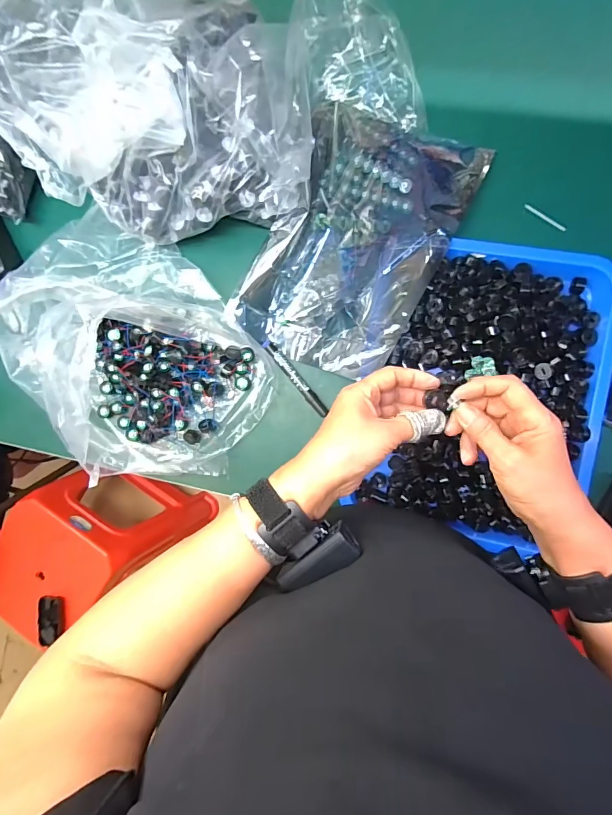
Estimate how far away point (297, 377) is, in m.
0.544
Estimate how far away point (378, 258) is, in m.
0.476
